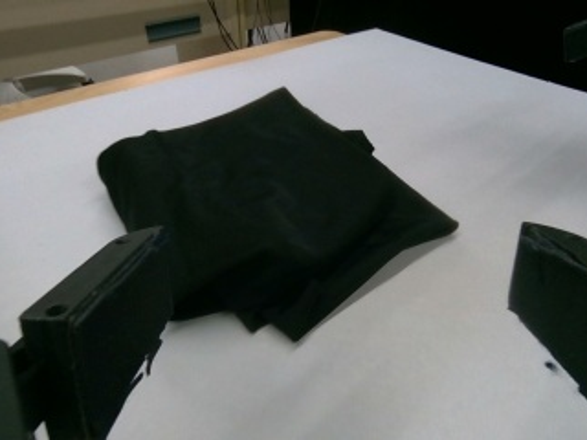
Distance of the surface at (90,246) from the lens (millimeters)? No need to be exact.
Close to 247 millimeters.
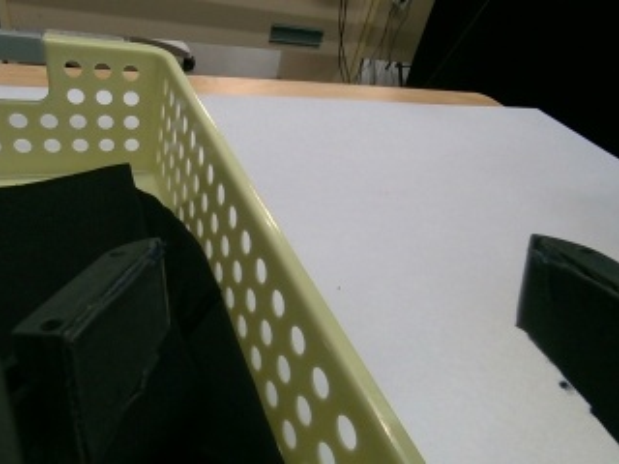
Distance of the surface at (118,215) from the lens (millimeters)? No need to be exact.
Close to 203 millimeters.
